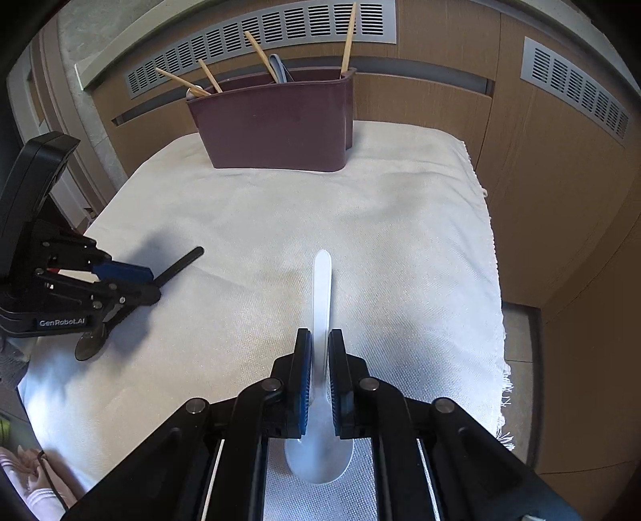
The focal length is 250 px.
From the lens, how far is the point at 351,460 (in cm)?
9.9

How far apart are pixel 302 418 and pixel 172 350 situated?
128mm

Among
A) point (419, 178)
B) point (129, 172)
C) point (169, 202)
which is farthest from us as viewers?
point (129, 172)

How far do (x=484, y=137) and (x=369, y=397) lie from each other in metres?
0.42

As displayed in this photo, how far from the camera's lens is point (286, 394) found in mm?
78

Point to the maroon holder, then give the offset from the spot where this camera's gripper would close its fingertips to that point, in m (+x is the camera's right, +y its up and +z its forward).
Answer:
(277, 128), offset (-0.045, 0.185, 0.092)

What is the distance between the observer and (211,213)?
0.23 m

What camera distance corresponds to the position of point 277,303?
0.16m

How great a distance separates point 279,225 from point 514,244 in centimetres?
51.8

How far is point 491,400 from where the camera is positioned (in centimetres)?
10.7

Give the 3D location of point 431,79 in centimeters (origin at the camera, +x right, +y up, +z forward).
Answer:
(16.7, 28.6, 25.4)

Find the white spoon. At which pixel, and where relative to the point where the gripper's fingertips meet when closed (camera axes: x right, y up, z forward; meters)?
(321, 289), offset (0.000, 0.026, 0.024)

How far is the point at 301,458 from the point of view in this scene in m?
0.10

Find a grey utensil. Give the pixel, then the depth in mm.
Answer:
[279, 66], 210 mm

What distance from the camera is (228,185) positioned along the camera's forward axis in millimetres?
258

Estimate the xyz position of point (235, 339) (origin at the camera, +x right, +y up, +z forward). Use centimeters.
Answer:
(-5.5, -4.4, 15.1)

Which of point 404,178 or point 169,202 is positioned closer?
point 404,178

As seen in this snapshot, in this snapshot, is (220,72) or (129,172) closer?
(220,72)

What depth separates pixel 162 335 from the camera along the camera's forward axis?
15.6 centimetres

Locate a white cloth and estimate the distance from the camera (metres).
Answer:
(421, 209), 0.194 metres

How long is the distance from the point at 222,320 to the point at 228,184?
17.2 cm
